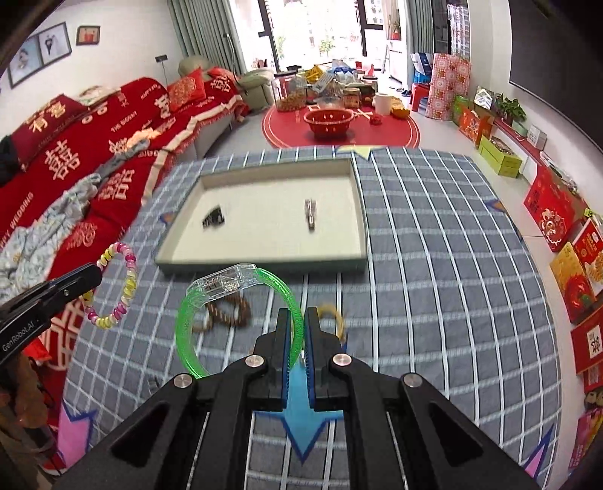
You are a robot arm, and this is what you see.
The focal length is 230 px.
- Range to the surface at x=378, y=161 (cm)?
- Roughly 40.7 centimetres.
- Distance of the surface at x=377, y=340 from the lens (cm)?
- Roughly 21.8 centimetres.
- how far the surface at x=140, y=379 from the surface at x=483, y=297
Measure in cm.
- Roughly 44.6 centimetres.
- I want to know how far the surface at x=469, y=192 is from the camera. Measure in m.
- Roughly 0.325 metres.
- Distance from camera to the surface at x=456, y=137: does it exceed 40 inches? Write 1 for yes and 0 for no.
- 1
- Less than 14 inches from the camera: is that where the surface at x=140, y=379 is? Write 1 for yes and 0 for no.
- 1
